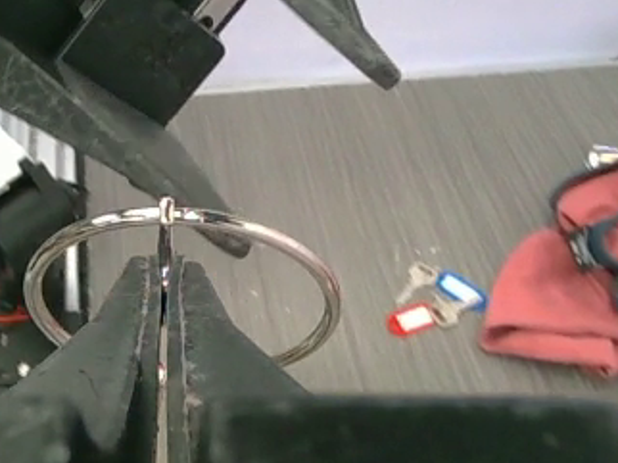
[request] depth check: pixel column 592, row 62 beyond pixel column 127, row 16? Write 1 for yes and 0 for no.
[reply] 1
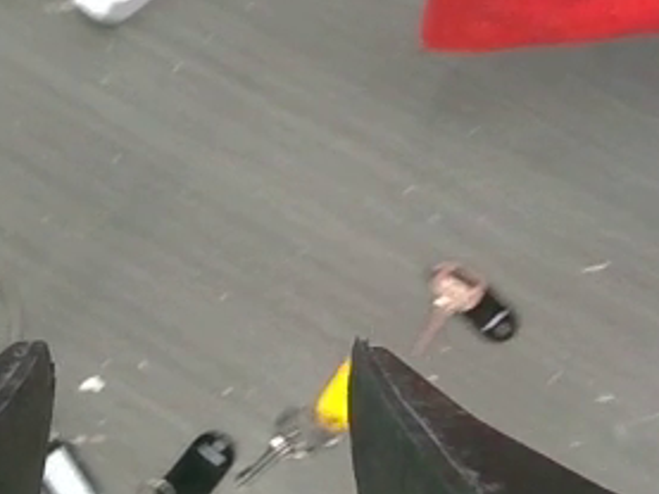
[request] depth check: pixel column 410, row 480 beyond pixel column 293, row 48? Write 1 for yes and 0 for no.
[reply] 0
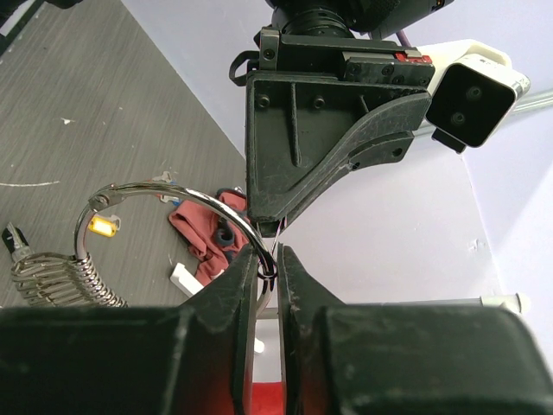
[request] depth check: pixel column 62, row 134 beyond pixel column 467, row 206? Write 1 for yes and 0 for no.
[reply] 0
